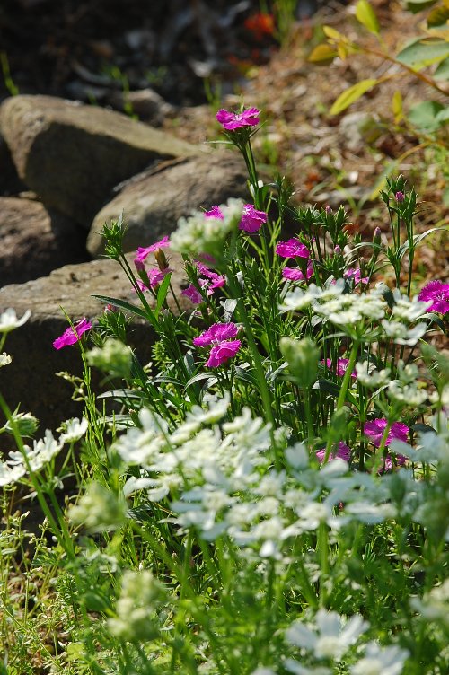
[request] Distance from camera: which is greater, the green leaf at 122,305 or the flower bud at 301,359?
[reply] The green leaf.
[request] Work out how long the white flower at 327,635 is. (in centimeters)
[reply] 4.5cm.
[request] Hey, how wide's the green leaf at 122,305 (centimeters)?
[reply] 0.7cm.
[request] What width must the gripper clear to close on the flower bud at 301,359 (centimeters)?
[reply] 2.1cm.
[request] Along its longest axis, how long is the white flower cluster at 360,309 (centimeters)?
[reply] 9.3cm.
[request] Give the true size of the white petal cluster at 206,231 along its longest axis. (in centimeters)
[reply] 5.1cm.
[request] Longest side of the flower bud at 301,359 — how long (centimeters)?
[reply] 3.2cm.
